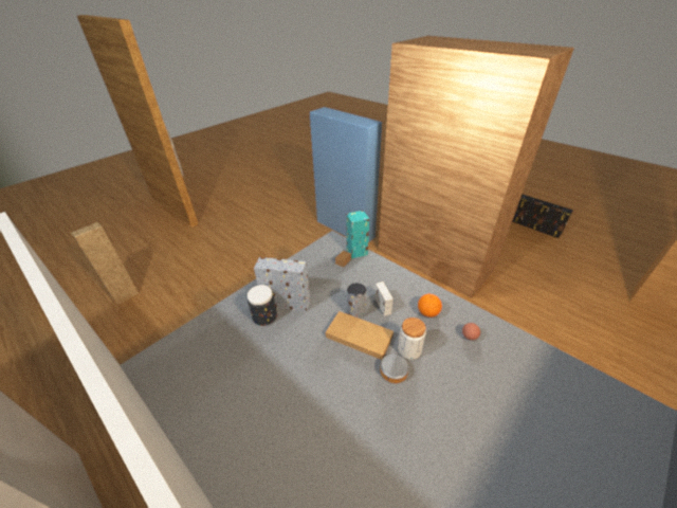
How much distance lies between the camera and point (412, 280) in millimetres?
1357

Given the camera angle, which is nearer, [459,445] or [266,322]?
[459,445]

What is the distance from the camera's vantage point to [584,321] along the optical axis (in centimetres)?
218.2

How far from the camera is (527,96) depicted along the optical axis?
5.094ft

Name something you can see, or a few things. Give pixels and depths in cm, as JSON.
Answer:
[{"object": "jar", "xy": [261, 305], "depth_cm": 113.0}, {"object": "box", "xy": [360, 334], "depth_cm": 112.3}, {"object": "can", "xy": [394, 368], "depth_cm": 101.6}]

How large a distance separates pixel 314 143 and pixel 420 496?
2.368 meters

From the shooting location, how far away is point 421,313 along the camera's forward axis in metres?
1.200

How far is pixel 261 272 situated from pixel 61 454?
1217 mm

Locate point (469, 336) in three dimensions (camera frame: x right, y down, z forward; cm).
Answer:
(42.5, 26.6, 110.3)

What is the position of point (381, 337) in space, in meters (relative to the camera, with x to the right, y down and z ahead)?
(0.141, 0.273, 1.115)

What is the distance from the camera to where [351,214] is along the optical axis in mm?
1397

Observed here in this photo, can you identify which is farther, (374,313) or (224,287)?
(224,287)

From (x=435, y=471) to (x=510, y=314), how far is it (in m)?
1.666

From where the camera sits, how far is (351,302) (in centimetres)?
116.0

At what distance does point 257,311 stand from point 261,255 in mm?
1673

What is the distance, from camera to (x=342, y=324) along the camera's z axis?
1.159 meters

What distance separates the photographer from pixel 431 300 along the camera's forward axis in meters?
1.173

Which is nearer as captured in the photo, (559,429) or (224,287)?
(559,429)
